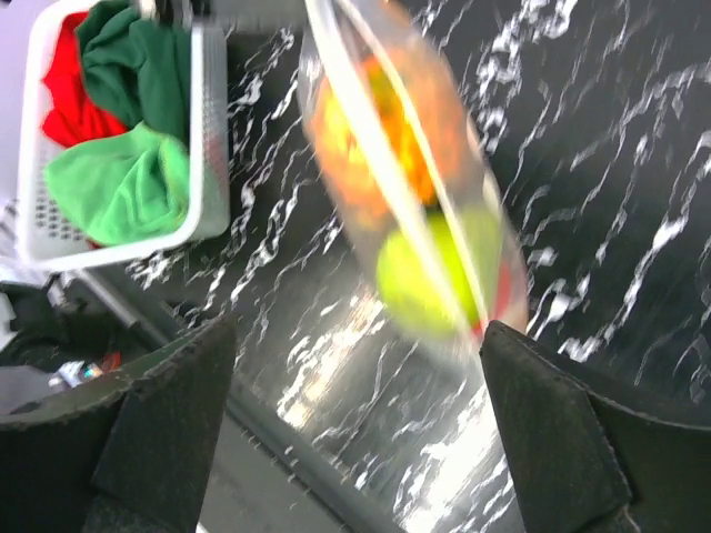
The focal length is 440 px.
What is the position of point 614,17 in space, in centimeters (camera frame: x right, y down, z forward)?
(24.7, -24.6, 41.6)

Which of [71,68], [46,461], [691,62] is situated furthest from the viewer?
[71,68]

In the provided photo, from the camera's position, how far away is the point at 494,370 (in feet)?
0.436

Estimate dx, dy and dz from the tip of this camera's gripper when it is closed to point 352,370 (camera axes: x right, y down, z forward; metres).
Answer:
(-0.006, 0.084, 0.306)

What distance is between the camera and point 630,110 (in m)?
0.399

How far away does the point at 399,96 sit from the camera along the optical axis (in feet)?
0.739

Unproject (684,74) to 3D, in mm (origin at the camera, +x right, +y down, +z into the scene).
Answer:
(293, -177, 388)

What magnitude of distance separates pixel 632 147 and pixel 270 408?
447 mm

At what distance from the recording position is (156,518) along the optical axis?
9.2 centimetres

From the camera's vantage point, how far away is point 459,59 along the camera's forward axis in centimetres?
46.4

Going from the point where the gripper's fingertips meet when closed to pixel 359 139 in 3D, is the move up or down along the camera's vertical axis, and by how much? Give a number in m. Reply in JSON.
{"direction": "up", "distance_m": 0.087}

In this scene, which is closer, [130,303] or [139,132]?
[139,132]

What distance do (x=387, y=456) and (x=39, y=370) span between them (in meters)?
0.394

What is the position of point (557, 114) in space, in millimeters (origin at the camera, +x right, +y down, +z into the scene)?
(192, -153, 421)

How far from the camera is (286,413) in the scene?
474mm

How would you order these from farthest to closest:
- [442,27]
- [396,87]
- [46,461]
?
[442,27], [396,87], [46,461]

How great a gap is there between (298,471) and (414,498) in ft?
0.416

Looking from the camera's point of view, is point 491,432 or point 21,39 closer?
point 491,432

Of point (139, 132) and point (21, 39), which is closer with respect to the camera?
point (139, 132)

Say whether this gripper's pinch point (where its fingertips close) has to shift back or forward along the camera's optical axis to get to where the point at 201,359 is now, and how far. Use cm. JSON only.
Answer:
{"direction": "back", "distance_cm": 3.3}

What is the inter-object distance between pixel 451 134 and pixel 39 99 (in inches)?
21.87

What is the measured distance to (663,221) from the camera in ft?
1.237

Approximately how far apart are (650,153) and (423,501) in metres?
0.384

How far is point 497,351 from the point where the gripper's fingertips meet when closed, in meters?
0.047

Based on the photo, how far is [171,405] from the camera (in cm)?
9.9

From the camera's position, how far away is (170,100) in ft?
1.547

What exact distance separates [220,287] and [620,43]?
0.494 metres
